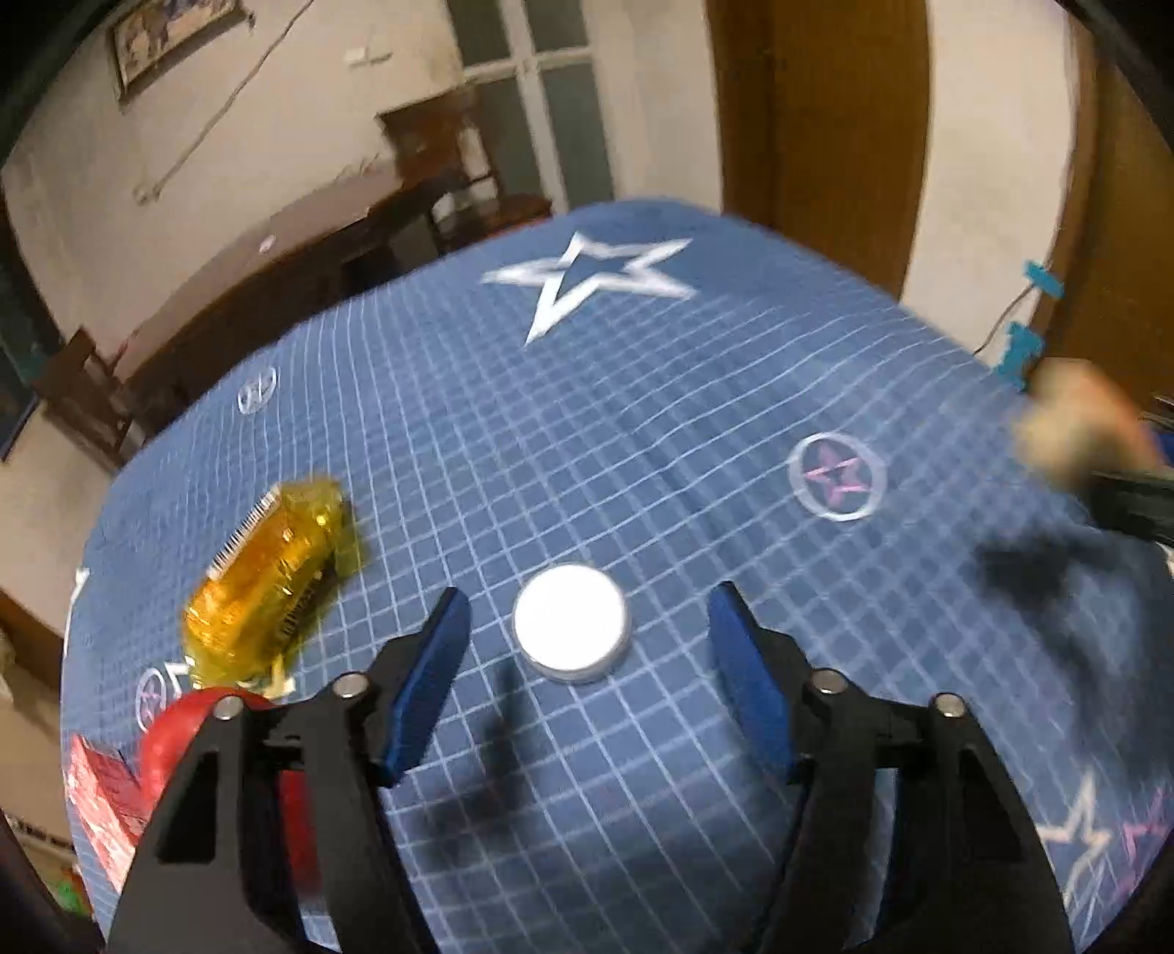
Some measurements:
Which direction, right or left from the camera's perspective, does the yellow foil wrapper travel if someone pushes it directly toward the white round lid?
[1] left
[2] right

[2] right

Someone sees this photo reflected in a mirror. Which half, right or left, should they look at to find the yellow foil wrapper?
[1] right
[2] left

[1] right

